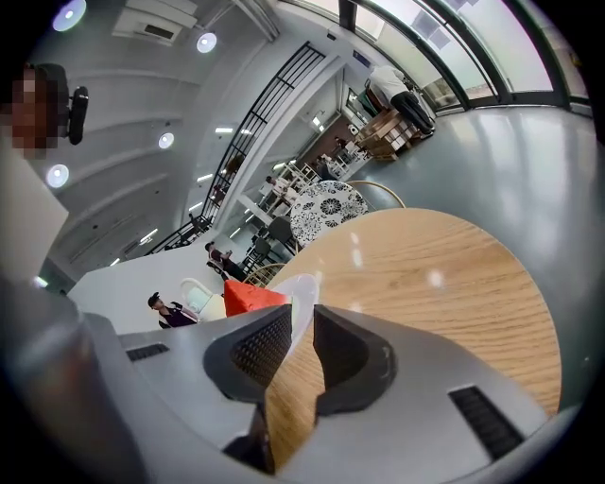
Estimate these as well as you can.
Q1. Give the depth of the wedge near (248, 296) relative to the camera. [m] Tell me briefly.
A1. That's 0.14 meters.

Q2. Is distance camera to point (343, 117) smaller than 9 meters? Yes or no?
A2. Yes

Q3. Distance from the wedge near (248, 296) to point (249, 126), in m? Tell me briefly.
A3. 5.12 meters or so.

Q4. Measured from the camera, is point (403, 178) farther than point (426, 211)? Yes or no?
A4. Yes

Q5. Pick the farther one: point (213, 164) or point (262, 247). Tell me briefly.
A5. Point (213, 164) is the more distant one.

Q6. Tell me if point (249, 126) is nearer to the camera than 8.6 meters. Yes or no?
A6. Yes

